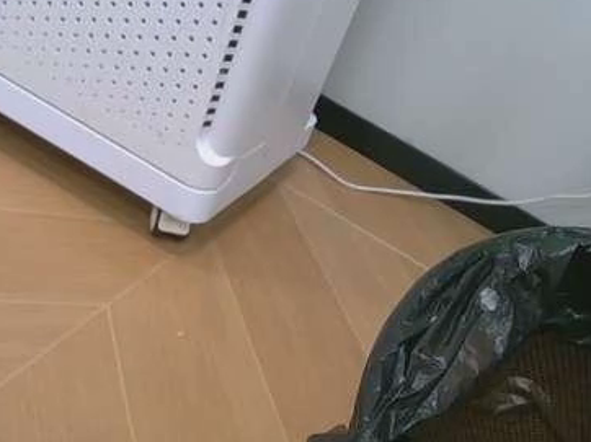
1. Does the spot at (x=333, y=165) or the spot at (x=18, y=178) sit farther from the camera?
The spot at (x=333, y=165).
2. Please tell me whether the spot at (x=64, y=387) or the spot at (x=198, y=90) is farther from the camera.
The spot at (x=198, y=90).
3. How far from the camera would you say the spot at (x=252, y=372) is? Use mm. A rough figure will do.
635 millimeters.
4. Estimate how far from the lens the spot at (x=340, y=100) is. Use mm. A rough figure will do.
1144 millimeters.
